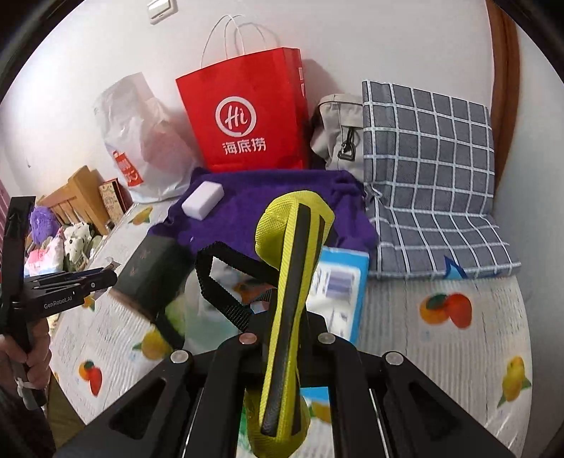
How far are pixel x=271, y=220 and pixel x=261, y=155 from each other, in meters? about 0.351m
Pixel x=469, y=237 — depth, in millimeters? about 249mm
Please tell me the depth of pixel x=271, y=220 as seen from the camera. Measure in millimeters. about 104mm
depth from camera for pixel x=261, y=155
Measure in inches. about 16.6in
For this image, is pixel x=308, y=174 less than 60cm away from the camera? yes
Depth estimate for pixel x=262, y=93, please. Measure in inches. about 13.1in
